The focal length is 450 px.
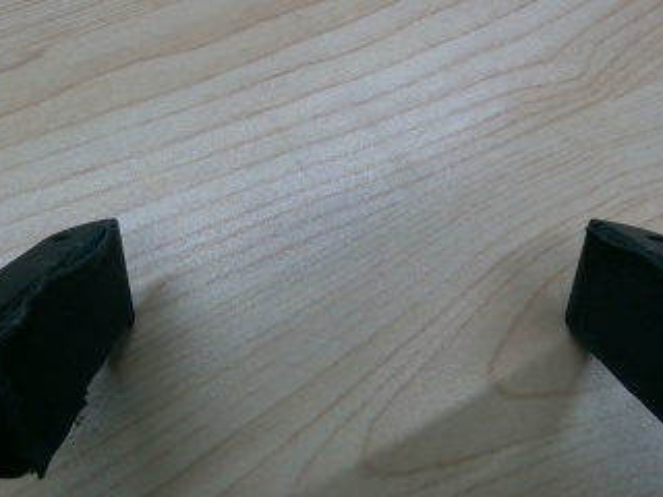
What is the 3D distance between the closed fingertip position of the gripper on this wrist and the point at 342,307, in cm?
1.8

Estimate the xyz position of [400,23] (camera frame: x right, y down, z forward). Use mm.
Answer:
(20, -64, 129)

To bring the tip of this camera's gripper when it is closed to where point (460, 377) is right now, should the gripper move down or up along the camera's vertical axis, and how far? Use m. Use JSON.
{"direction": "down", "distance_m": 0.025}

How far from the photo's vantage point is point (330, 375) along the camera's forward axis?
93 millimetres

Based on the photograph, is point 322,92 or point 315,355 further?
point 322,92

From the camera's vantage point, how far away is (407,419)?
0.297ft

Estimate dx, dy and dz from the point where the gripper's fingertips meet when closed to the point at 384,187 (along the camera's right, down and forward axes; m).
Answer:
(0.006, -0.017, -0.003)

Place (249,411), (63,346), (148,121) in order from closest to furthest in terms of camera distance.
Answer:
(63,346) < (249,411) < (148,121)

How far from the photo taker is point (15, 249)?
0.099 metres

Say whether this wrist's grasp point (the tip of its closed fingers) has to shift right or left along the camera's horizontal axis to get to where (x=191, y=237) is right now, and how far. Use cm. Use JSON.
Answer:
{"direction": "left", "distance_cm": 3.8}

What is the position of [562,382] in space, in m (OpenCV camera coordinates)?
(0.048, 0.028, 0.094)

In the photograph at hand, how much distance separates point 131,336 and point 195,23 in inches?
3.47

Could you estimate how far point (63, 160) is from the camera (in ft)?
0.353

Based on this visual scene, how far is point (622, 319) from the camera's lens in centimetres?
7.5

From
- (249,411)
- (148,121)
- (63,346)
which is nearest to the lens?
(63,346)

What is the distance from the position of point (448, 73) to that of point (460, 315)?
0.219ft

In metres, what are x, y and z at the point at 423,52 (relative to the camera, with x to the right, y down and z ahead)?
(0.025, -0.054, 0.125)

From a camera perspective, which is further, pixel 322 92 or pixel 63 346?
pixel 322 92

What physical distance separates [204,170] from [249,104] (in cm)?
2.2

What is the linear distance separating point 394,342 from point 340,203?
0.113 ft

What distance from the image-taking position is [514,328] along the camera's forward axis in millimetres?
98

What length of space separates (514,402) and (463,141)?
2.47 inches

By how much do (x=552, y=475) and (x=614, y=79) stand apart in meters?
0.103

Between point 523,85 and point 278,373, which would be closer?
point 278,373

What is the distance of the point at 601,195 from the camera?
11.1cm

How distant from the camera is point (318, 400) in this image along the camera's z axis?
9.1 centimetres

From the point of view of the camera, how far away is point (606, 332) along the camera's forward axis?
0.259ft
